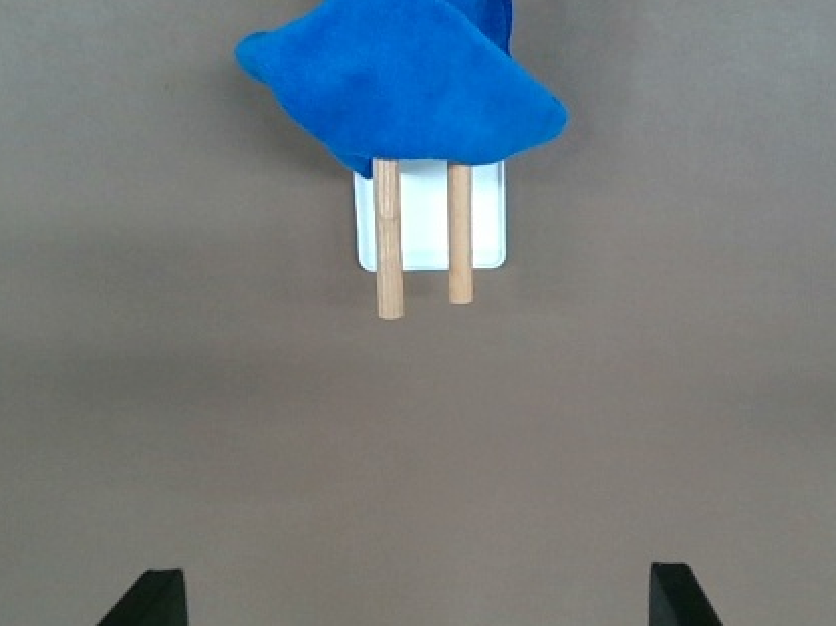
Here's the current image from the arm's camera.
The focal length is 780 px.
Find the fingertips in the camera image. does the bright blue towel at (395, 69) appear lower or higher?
higher
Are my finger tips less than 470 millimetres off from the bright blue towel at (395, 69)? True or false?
true
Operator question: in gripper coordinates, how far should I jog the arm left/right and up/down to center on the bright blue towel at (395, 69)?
left by 29 millimetres, up by 151 millimetres
